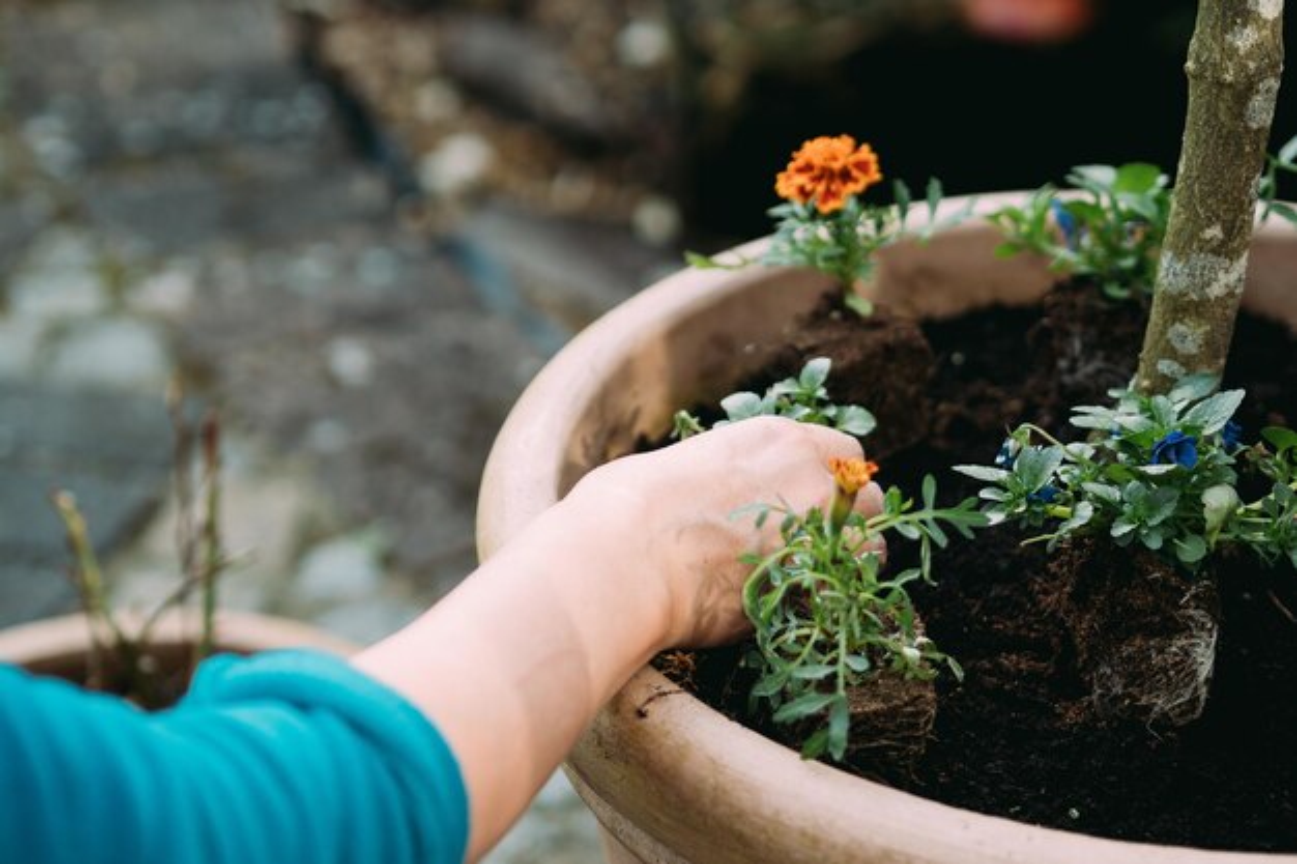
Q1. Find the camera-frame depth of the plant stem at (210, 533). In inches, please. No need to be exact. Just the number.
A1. 68

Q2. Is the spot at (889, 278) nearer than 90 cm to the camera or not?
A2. No.

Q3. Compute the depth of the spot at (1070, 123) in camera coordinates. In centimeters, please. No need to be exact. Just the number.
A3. 241

